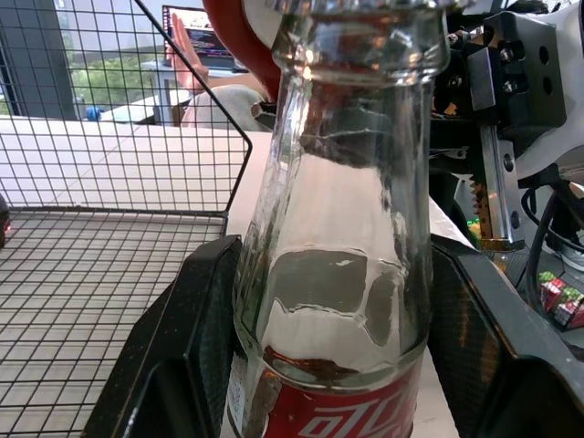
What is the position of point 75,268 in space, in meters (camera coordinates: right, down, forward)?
(-0.153, 0.035, 0.252)

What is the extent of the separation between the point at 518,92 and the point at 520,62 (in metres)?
0.010

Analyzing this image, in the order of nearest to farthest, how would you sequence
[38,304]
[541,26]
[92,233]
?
[541,26] → [38,304] → [92,233]

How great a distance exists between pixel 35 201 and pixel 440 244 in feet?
1.177

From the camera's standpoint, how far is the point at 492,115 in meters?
0.119

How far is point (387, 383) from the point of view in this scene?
72 millimetres

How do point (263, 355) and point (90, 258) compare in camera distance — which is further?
point (90, 258)

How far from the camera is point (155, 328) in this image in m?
0.063

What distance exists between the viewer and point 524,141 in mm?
132

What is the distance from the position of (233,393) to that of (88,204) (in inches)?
11.73

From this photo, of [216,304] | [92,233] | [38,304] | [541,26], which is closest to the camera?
[216,304]

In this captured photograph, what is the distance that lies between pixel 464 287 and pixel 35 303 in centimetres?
24.8

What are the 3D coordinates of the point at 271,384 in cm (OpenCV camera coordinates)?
(-0.4, 3.3, 7.2)

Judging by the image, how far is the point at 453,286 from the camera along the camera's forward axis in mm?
71

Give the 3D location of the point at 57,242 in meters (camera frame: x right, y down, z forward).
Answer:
(-0.182, 0.018, 0.277)

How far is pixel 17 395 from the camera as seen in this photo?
0.169 m

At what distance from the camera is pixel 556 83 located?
0.122 metres

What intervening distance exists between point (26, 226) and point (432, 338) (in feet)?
1.077

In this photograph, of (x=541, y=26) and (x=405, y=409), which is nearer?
(x=405, y=409)

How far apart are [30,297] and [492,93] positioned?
0.270 m

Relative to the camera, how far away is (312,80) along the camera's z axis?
68mm

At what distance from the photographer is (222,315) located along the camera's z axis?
0.236ft

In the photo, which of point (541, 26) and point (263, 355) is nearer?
point (263, 355)
